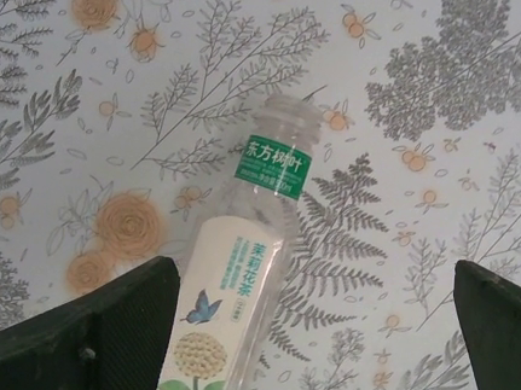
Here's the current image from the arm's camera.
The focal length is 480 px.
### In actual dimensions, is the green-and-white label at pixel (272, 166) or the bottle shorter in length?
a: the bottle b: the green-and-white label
b

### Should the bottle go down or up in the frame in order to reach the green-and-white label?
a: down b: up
b

